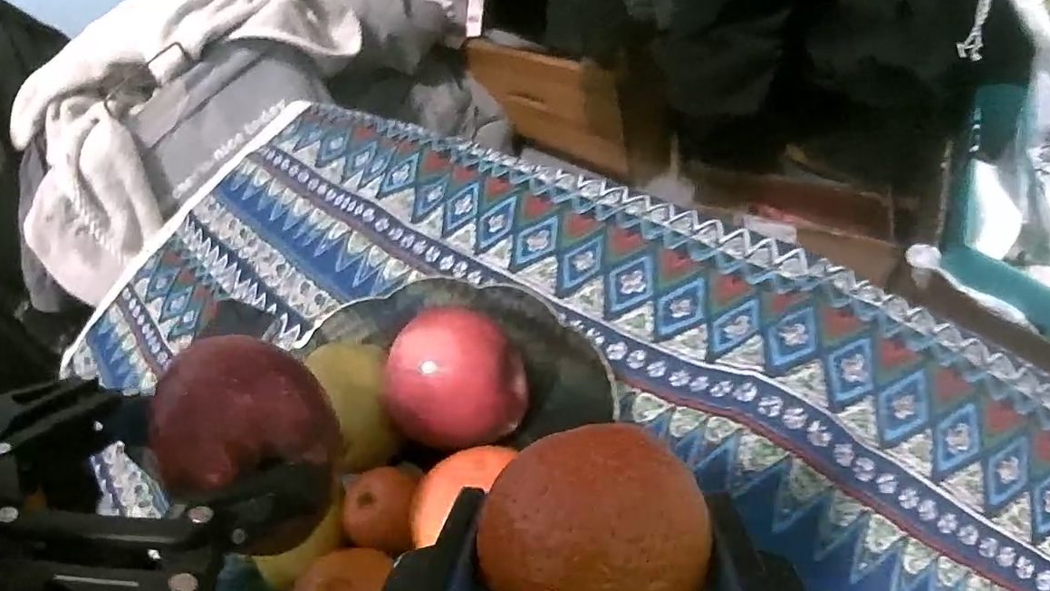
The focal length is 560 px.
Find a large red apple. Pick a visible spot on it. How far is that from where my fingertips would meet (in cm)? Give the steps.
Where the fingertips would meet: pixel (598, 520), depth ≈ 12.9 cm
Large red apple: pixel (453, 371), depth ≈ 24.8 cm
Forward = object depth - fingertip depth = 24.8 - 12.9 = 11.9 cm
Right of the fingertips ≈ -6.5 cm
Down from the fingertips ≈ -3.4 cm
Total distance = √(forward² + right² + down²) = √(11.9² + (-6.5)² + (-3.4)²) = 14.0 cm
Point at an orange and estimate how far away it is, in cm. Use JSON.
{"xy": [478, 465], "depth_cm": 23.0}
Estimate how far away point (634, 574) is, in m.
0.087
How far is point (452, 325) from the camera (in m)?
0.257
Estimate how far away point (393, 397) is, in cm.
25.5
